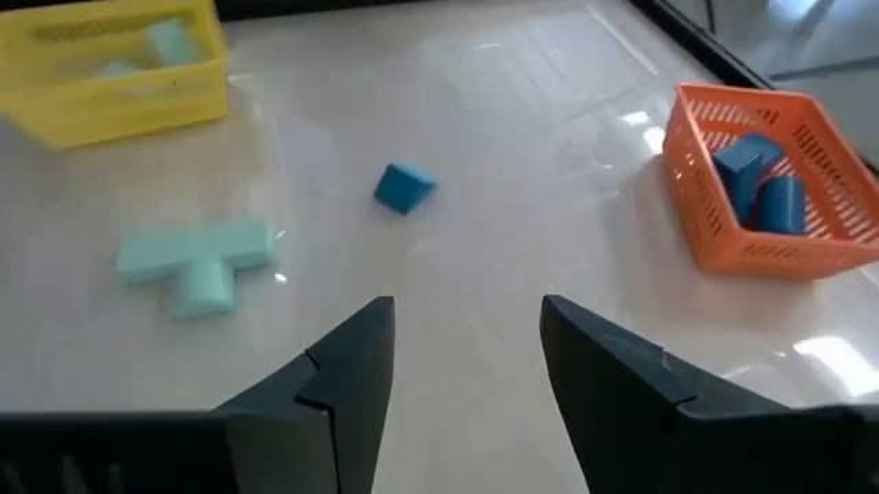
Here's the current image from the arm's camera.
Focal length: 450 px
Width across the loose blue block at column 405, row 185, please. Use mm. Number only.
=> 34
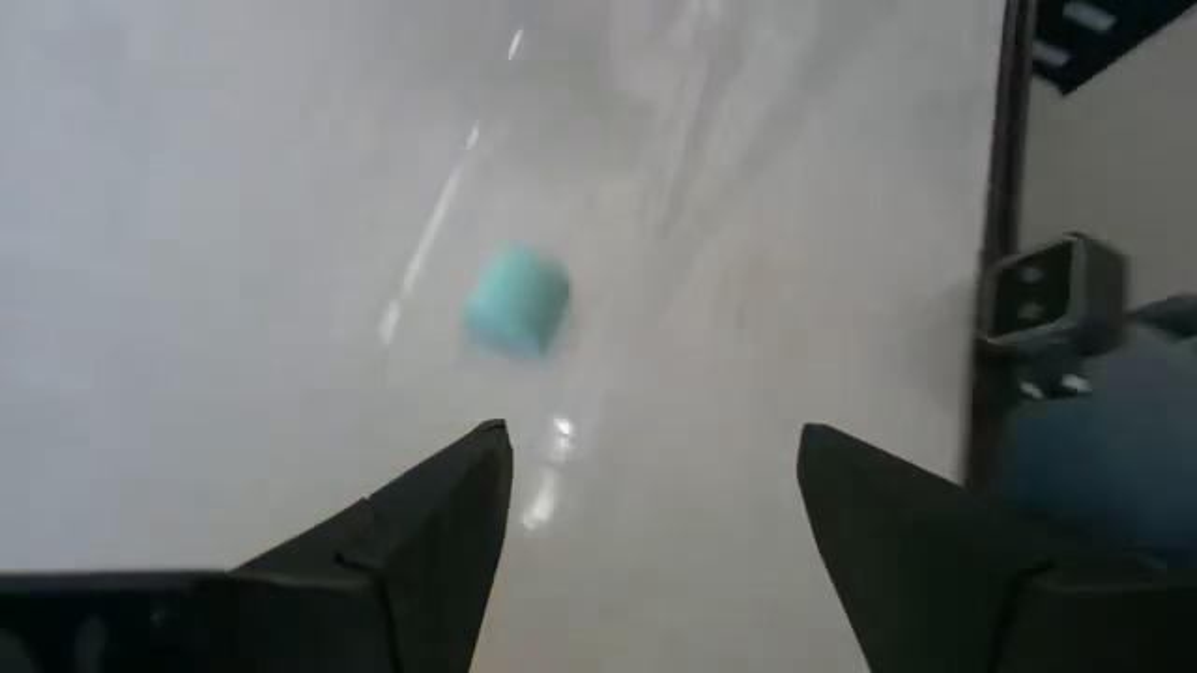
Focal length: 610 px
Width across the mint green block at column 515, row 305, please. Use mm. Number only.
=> 37
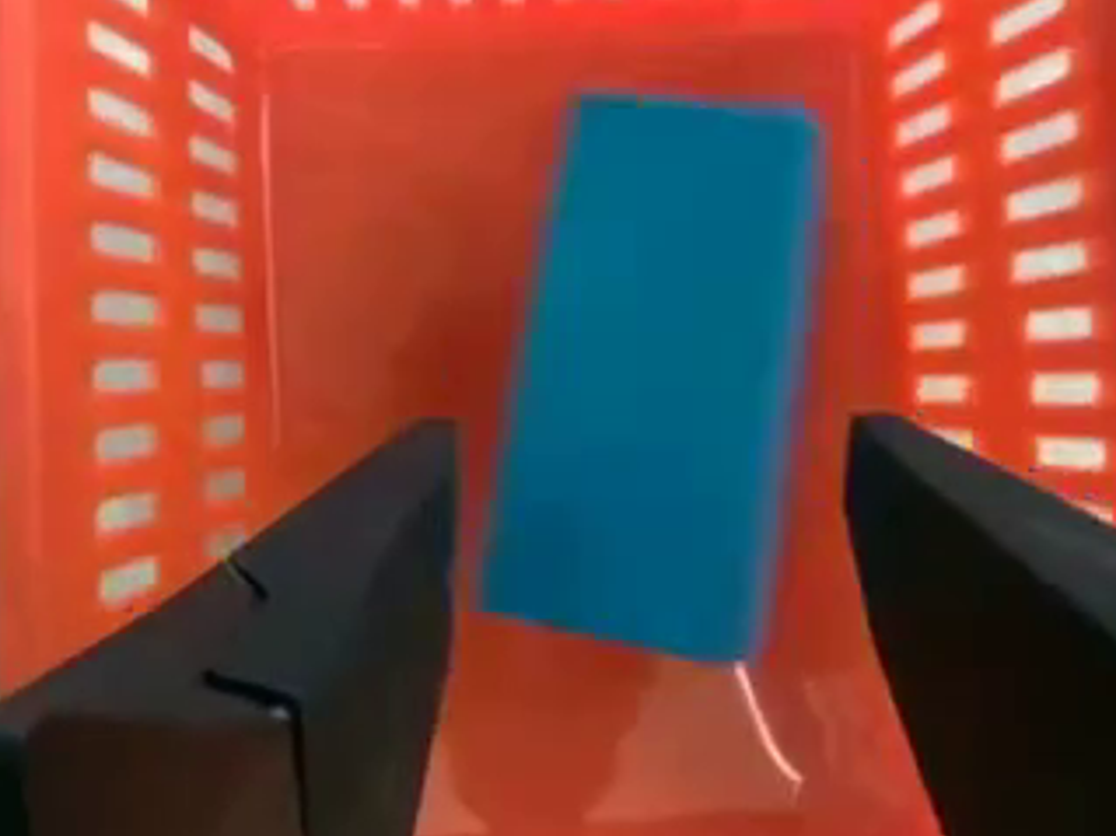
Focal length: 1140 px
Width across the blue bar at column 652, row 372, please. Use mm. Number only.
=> 32
